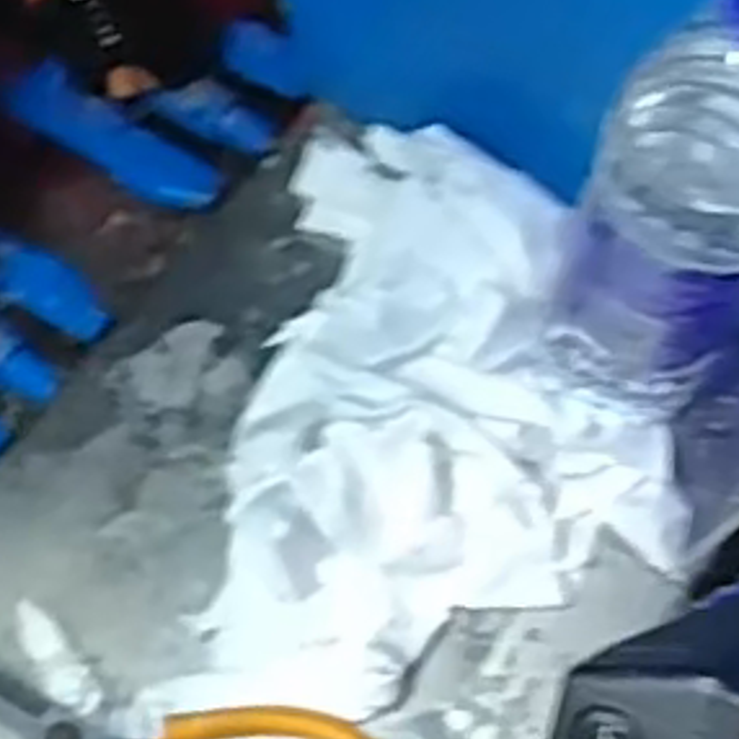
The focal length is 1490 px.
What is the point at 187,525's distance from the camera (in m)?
0.554

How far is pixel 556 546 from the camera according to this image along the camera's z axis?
1.727ft

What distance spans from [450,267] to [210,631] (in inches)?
6.32

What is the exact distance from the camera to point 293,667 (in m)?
0.515

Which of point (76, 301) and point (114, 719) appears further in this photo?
point (76, 301)

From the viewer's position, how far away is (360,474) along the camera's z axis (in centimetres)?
52.1

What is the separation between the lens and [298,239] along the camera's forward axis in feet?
2.003

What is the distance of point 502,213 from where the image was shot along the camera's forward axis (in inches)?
21.62

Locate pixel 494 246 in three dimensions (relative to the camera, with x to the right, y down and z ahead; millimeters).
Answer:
(46, -45, 553)

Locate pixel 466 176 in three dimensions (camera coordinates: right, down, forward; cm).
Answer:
(3.6, -7.0, 55.2)

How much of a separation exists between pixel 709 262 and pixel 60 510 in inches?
10.38

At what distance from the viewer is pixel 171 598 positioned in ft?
1.778

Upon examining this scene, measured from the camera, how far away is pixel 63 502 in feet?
1.838

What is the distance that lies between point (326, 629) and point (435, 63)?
0.217m

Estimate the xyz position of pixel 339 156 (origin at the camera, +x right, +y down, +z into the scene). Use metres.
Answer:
(-0.011, -0.084, 0.603)

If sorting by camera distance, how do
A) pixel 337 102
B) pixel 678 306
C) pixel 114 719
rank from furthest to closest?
pixel 337 102 > pixel 114 719 > pixel 678 306

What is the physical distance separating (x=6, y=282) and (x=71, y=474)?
0.422 ft

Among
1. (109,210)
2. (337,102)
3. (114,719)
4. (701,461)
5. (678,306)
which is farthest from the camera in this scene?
(109,210)

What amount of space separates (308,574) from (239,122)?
0.240m

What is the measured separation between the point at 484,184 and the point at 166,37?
175 mm

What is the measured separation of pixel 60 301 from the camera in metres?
0.656

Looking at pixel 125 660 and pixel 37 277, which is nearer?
pixel 125 660

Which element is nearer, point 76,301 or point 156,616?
point 156,616
